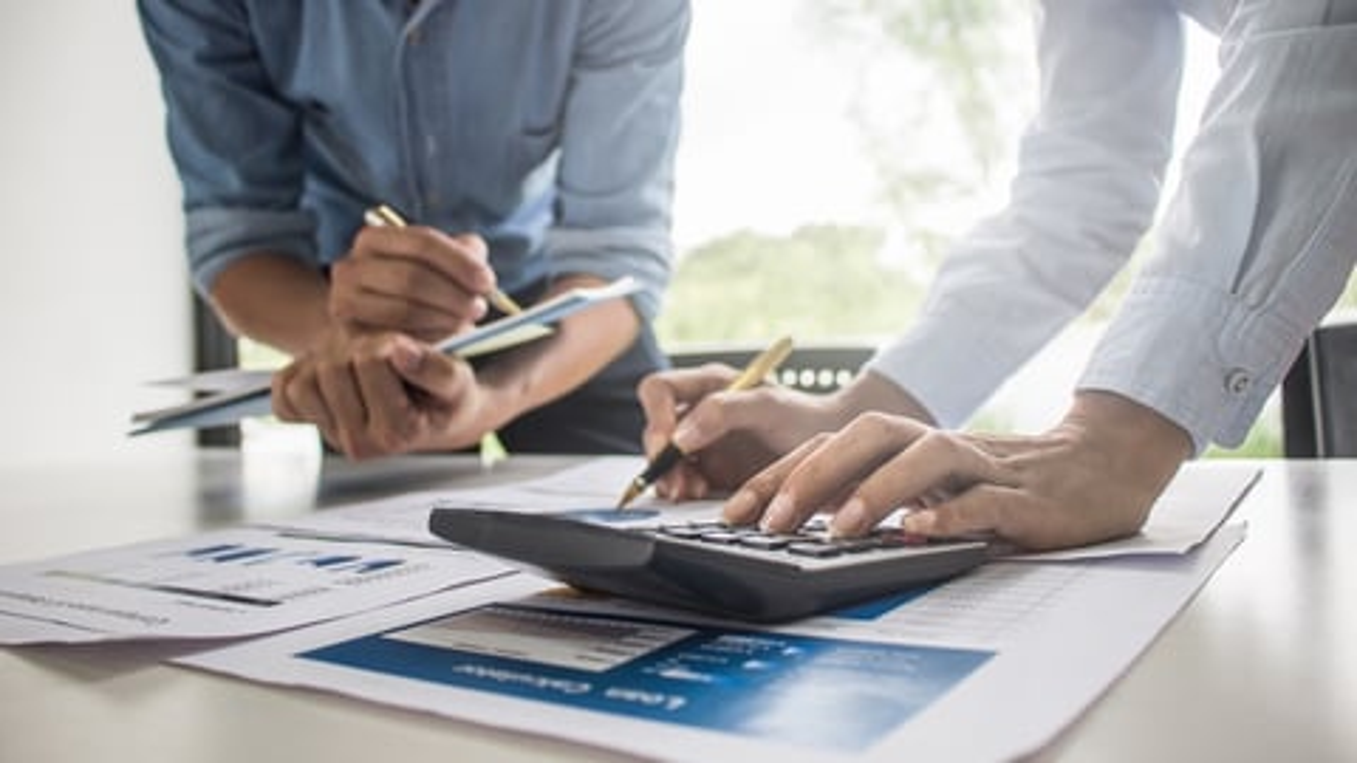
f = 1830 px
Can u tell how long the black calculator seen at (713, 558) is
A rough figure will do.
16 centimetres

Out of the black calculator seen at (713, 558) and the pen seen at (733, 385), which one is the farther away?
the pen

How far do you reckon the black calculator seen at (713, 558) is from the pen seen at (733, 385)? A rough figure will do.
32 centimetres

